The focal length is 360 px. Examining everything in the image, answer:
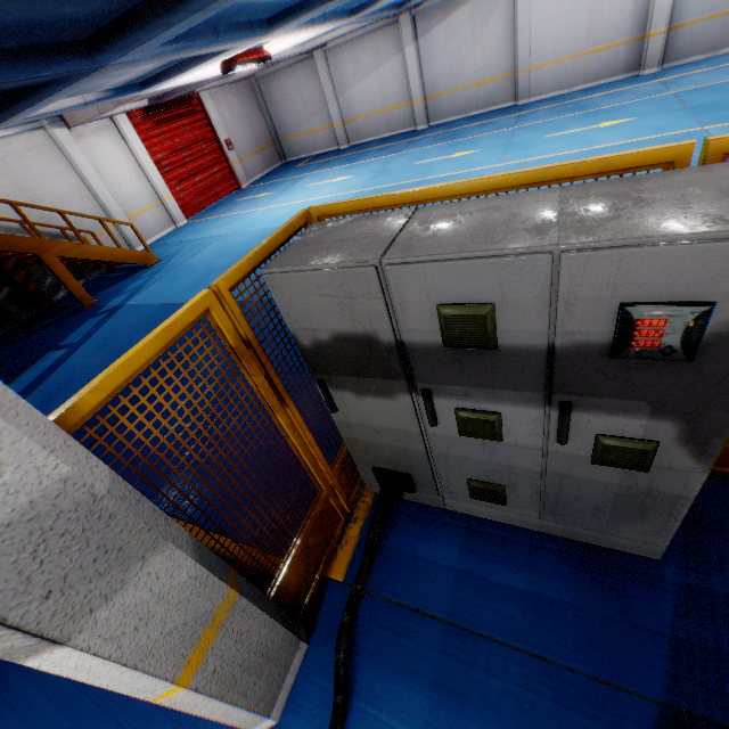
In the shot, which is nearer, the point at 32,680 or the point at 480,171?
the point at 32,680

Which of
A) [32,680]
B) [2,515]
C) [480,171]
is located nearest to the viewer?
[2,515]

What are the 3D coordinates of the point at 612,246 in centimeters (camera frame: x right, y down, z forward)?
(83, -40, 122)

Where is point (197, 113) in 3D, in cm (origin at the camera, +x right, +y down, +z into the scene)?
(-692, -1042, 1512)

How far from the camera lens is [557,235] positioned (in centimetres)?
134

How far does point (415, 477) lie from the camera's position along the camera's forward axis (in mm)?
2742

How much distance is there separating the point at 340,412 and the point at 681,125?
10.4 metres

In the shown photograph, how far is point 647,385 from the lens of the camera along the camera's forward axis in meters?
1.50

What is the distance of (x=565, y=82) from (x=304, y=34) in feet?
32.9

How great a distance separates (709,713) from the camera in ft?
5.95

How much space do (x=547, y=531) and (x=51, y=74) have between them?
7.30m

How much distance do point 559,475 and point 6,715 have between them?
4281 mm

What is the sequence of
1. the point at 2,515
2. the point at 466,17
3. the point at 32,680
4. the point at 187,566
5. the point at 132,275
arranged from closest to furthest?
the point at 2,515 → the point at 187,566 → the point at 32,680 → the point at 132,275 → the point at 466,17

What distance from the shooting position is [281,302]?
78.4 inches

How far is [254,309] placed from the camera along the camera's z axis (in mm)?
6801

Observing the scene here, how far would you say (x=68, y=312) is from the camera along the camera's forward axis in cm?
984

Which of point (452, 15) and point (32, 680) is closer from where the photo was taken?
point (32, 680)

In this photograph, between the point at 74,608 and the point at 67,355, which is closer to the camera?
the point at 74,608

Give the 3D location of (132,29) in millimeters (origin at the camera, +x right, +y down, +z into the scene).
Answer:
(-2588, -3746, 4070)

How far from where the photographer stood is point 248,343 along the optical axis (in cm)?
200

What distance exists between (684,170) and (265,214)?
12.3 m

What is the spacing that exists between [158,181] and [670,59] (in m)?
18.2

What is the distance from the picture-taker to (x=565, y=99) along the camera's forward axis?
1280 centimetres
